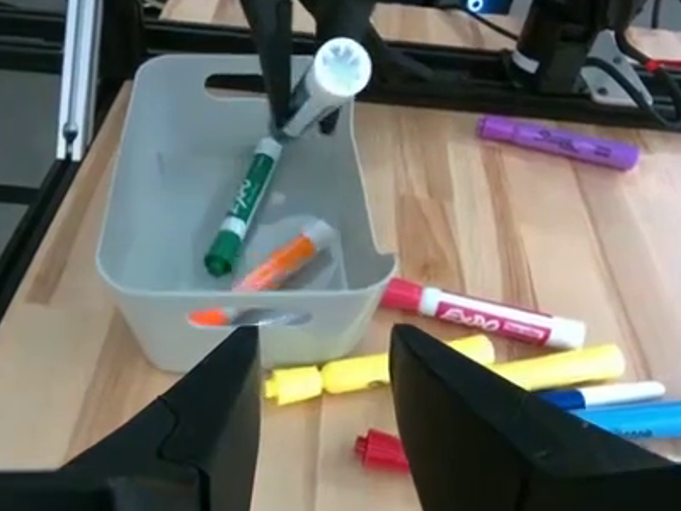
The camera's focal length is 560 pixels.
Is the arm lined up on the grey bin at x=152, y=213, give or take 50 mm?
no
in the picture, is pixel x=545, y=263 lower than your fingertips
No.
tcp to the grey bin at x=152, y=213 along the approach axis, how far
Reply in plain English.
251 mm.
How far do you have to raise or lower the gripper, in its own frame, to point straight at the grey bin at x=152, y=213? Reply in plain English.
It's 41 mm down in the gripper's frame.
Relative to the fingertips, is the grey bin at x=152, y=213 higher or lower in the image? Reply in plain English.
In the image, the grey bin at x=152, y=213 appears higher than the fingertips.
